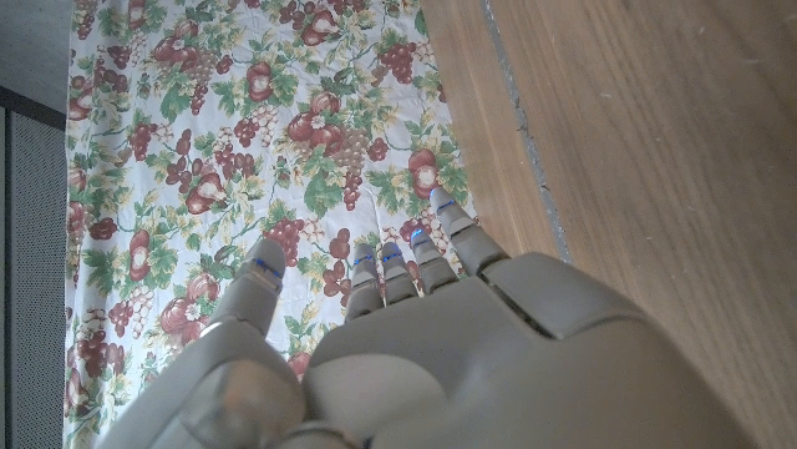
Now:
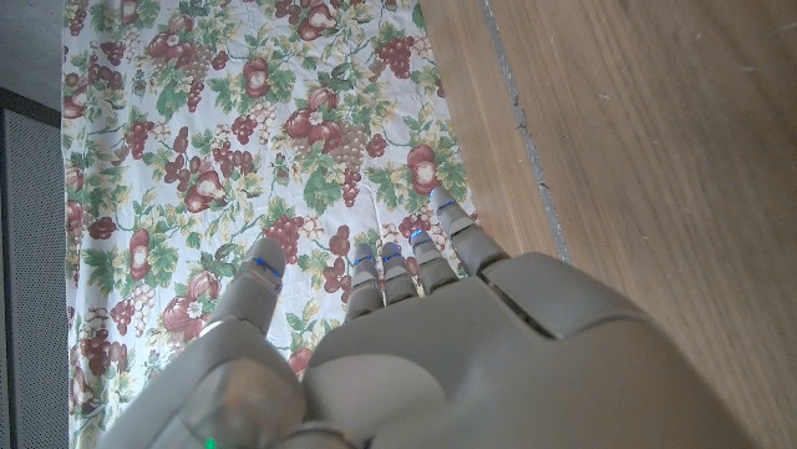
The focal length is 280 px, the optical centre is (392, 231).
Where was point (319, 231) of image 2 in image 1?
[319, 234]
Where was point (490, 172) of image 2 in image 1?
[491, 176]
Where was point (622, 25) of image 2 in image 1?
[623, 23]
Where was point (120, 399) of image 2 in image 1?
[115, 402]
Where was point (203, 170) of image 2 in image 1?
[205, 172]
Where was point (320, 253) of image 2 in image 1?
[320, 256]
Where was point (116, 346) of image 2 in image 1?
[113, 347]
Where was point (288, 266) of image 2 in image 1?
[287, 268]
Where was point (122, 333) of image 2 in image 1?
[120, 335]
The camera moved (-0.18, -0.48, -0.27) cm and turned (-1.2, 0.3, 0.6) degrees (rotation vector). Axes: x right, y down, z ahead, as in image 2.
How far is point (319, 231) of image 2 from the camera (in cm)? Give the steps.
In image 1: (319, 234)
Lens distortion: small
Corrected for the turn = (319, 234) rotated by (1.2, -0.3, -0.6) degrees = (317, 229)
Parallax in x = 317 - 319 = -2 px, too small to triangulate
Estimated depth ≈ 53.8 cm
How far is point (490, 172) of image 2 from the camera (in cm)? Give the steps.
In image 1: (491, 176)
Lens distortion: small
Corrected for the turn = (491, 176) rotated by (1.2, -0.3, -0.6) degrees = (489, 169)
Parallax in y = 169 - 172 = -3 px, too small to triangulate
Estimated depth ≈ 39.5 cm
